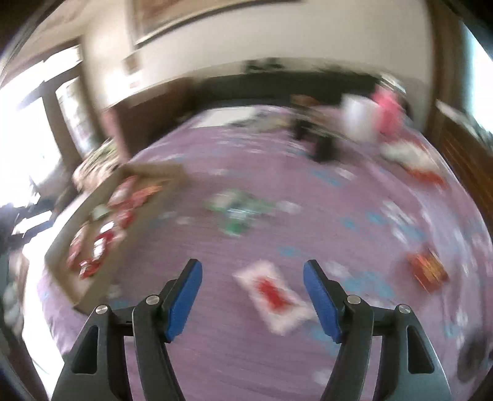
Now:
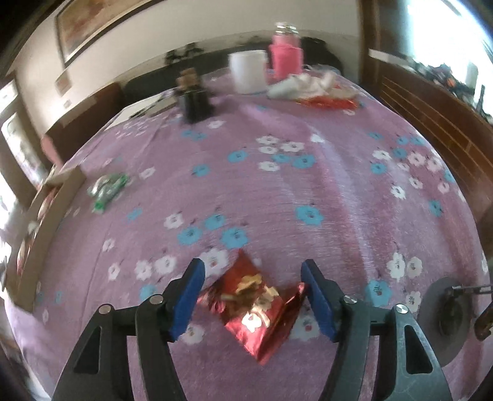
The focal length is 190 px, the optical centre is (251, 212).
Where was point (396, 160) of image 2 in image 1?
[466, 240]
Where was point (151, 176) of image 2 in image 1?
[298, 214]
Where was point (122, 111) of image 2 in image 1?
[210, 112]
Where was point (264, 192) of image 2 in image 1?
[399, 258]
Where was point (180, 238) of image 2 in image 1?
[346, 286]
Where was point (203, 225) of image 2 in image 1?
[364, 278]
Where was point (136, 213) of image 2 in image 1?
[293, 252]
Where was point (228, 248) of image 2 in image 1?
[381, 298]
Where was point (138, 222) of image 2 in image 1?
[298, 262]
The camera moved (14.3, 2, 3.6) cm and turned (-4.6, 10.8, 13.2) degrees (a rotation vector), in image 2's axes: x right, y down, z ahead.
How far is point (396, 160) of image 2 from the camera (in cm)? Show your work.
Match in image 1: (466, 240)
Lens distortion: too large to triangulate
Depth by eye ≈ 18.5 cm
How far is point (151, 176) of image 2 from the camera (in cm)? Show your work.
Match in image 1: (298, 214)
Lens distortion: too large to triangulate
Depth by eye ≈ 22.4 cm
